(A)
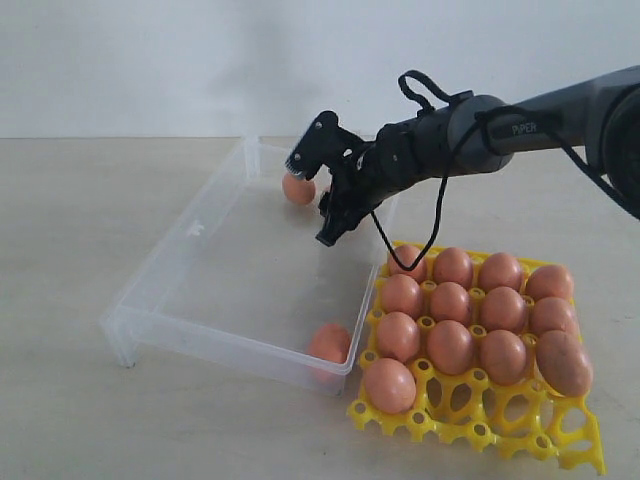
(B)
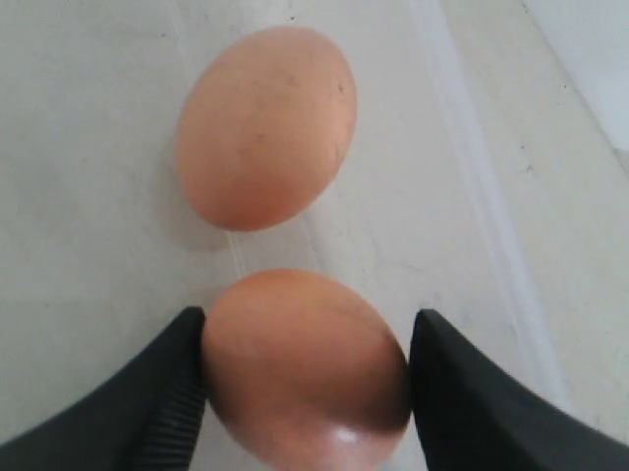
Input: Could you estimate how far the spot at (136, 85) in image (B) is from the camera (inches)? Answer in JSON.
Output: {"answer_in": 5.4}
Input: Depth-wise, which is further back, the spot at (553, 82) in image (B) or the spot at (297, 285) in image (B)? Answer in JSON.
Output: {"answer": "spot at (553, 82) in image (B)"}
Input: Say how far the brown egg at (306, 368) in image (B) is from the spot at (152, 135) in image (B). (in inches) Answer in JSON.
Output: {"answer_in": 3.1}
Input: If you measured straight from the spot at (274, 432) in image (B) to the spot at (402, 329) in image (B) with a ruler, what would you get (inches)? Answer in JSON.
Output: {"answer_in": 2.9}
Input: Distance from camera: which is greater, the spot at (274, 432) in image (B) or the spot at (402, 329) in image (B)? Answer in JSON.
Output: {"answer": "spot at (402, 329) in image (B)"}
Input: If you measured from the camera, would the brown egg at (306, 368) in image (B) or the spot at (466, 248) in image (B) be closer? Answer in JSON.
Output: {"answer": "brown egg at (306, 368) in image (B)"}
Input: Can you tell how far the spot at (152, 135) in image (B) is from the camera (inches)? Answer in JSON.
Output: {"answer_in": 5.3}
